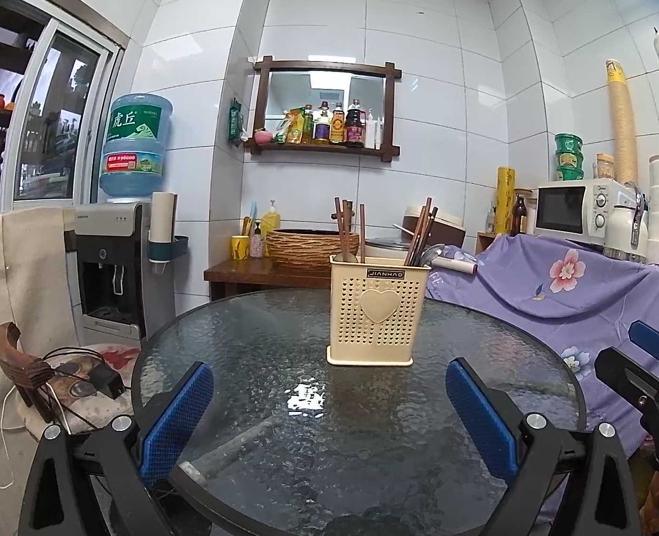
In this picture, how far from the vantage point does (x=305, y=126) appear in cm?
130.6

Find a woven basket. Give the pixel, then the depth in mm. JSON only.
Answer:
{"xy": [303, 244], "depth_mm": 1047}

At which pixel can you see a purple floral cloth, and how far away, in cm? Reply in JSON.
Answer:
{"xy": [567, 301], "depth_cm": 68.9}

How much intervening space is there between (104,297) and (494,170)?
2004mm

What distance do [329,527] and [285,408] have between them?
0.166 metres

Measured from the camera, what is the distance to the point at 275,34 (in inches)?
50.01

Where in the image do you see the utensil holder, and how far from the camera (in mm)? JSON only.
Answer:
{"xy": [377, 310], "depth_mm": 405}

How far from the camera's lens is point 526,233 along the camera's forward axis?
1136 millimetres

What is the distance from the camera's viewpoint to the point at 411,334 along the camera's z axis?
0.416 m

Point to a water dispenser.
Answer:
(113,263)

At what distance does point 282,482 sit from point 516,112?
1.891 meters

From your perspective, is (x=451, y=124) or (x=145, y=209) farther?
(x=451, y=124)

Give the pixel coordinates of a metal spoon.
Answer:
(430, 256)

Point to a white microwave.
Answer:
(577, 209)

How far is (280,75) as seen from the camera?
1.326m

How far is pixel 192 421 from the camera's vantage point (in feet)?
0.285

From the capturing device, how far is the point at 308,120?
1303 millimetres

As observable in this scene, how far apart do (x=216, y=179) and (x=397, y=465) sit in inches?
45.12

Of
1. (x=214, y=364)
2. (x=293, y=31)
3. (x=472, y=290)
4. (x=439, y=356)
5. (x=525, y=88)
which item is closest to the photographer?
(x=214, y=364)

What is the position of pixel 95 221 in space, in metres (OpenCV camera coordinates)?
(-0.808, -0.170, 0.752)

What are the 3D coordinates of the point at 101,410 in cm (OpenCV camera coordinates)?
(-40.2, 24.4, 34.3)

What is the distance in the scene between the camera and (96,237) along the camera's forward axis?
0.766m

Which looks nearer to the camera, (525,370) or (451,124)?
(525,370)
